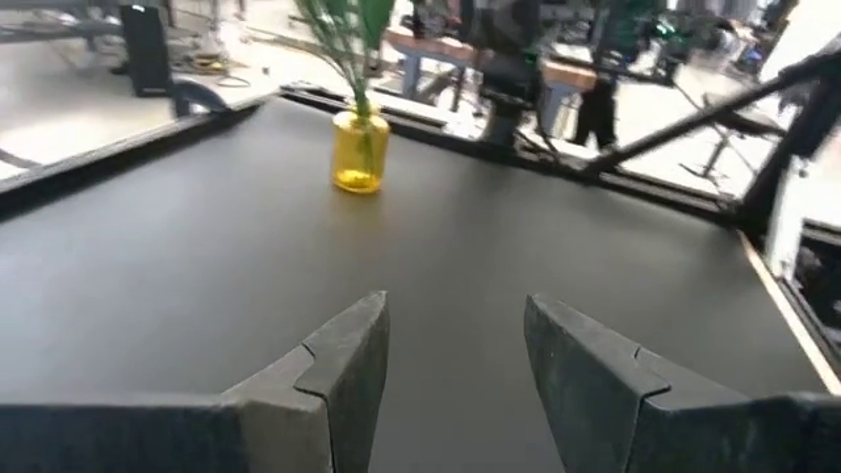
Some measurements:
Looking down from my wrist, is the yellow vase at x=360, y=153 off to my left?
Yep

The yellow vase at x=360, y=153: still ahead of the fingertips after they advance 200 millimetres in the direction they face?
Yep

